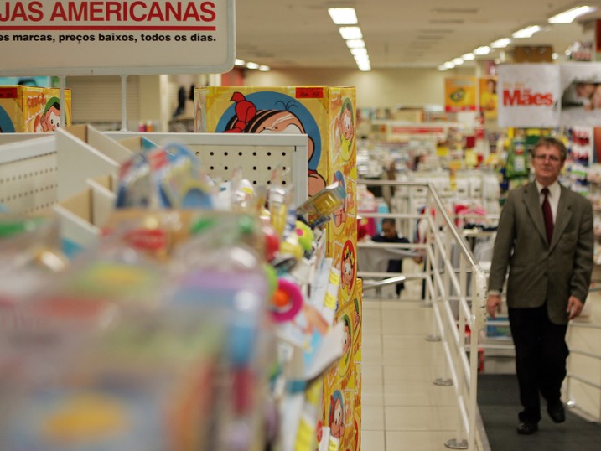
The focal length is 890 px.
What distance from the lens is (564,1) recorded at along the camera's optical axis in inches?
456

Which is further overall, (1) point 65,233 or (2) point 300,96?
(2) point 300,96

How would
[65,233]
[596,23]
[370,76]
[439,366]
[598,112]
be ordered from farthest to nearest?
[370,76] → [596,23] → [598,112] → [439,366] → [65,233]

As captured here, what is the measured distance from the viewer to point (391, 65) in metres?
30.7

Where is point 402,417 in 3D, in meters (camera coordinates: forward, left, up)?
(5.37, -0.62, -1.16)

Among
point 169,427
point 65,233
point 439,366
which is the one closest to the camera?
point 169,427

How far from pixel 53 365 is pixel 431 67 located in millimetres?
32729

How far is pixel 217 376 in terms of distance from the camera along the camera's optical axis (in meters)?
0.69

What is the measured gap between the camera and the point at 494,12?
1277cm

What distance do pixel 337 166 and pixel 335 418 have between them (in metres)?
0.89

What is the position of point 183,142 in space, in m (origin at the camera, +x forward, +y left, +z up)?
(2.46, 0.32, 0.23)

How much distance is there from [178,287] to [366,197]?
366 inches

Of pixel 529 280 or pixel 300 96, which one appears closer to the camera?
pixel 300 96

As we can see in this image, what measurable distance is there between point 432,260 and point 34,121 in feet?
11.9

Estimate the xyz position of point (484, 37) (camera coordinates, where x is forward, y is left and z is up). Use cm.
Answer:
(1711, -355, 362)

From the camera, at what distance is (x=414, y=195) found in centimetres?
1118

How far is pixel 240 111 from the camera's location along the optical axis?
3140mm

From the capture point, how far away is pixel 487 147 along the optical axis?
73.1 feet

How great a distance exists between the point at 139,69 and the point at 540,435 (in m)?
3.91

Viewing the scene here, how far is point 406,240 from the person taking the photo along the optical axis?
32.1 ft

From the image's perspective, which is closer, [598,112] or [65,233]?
[65,233]

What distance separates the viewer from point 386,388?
19.4 ft

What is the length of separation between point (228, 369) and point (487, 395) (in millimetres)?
6256
